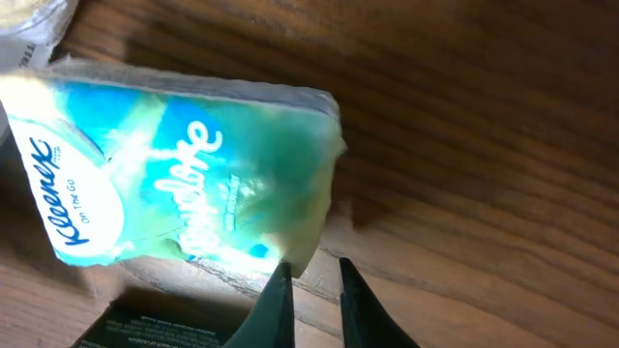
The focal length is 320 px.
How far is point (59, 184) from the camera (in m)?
0.083
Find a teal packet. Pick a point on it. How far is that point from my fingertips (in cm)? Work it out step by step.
Where the fingertips would meet: pixel (305, 287), depth ≈ 9.5 cm
Teal packet: pixel (179, 162), depth ≈ 8.0 cm
Forward = object depth - fingertip depth = 8.0 - 9.5 = -1.5 cm
Right of the fingertips ≈ -3.2 cm
Down from the fingertips ≈ -3.7 cm
Distance = √(forward² + right² + down²) = √((-1.5)² + (-3.2)² + (-3.7)²) = 5.1 cm
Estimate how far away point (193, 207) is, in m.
0.086
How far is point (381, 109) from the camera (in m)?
0.097
